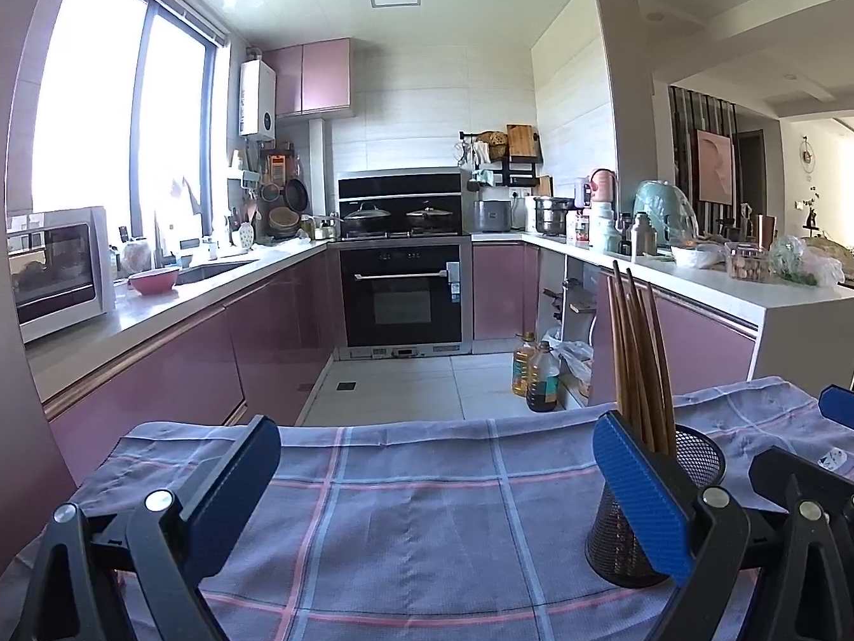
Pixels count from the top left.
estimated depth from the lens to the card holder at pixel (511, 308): no card holder visible
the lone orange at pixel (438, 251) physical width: not in view
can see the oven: YES
